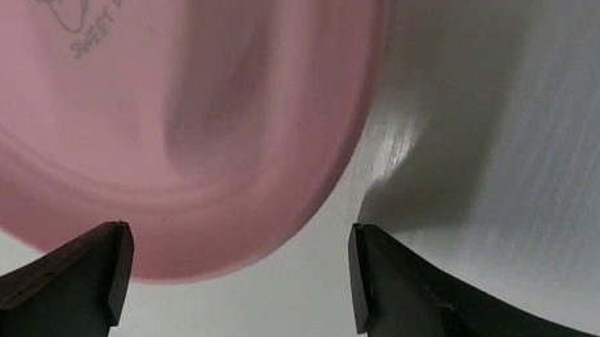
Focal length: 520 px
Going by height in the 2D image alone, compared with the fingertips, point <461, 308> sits lower.
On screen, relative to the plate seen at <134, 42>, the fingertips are lower.
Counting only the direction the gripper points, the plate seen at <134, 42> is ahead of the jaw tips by 4.3cm.
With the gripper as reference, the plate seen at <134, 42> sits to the left.
